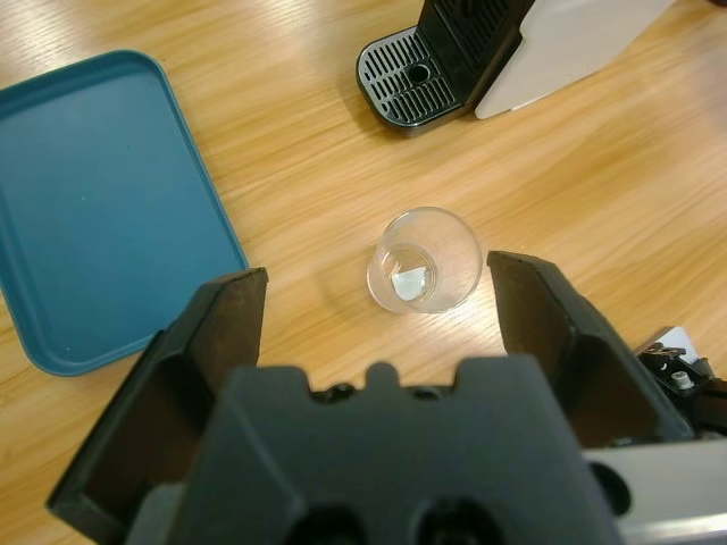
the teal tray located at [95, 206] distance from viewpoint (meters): 0.27
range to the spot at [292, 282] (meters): 0.29
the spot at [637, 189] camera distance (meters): 0.35
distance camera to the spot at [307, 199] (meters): 0.30
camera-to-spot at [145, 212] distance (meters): 0.27
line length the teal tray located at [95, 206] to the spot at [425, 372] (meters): 0.30
